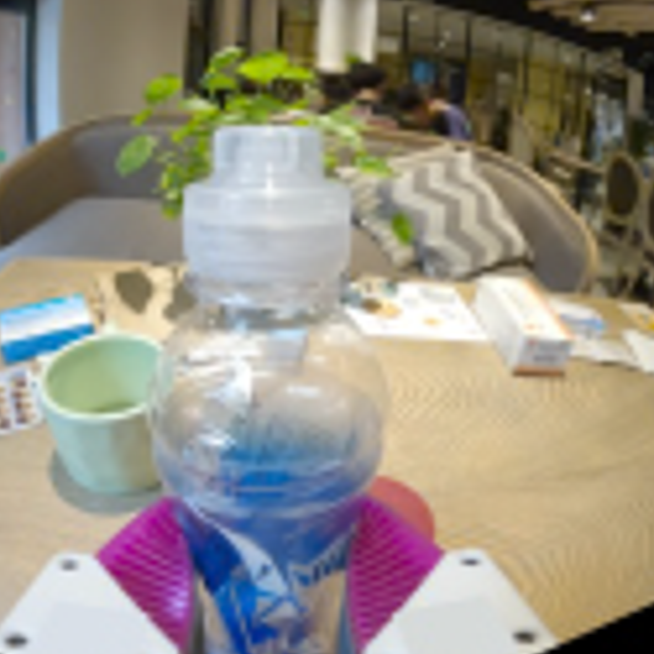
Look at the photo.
> Determine the distance from the bottle located at (274, 436) to point (436, 143). In cm, please. Roughly is fine. Use a full sentence.
The distance from the bottle located at (274, 436) to point (436, 143) is 163 cm.
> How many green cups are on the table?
There is one green cup on the table.
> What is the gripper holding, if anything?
It is holding a clear plastic bottle with a blue label.
> What's the length of the vector from point (122, 222) to point (473, 630), in cm? Roughly is fine. Tell me briefly.
The estimated distance from point (473, 630) to point (122, 222) is 137 cm.
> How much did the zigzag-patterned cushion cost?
Can't tell from the photo.
> Judging by depth only, is the bottle located at (274, 436) nearer to the viewer than point (489, 39)?
yes
> Could you estimate how far point (473, 630) is from the camera, in cm? Roughly is fine. Tell me briefly.
Point (473, 630) is at a depth of 7 cm.
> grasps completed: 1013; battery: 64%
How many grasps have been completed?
1013 grasps
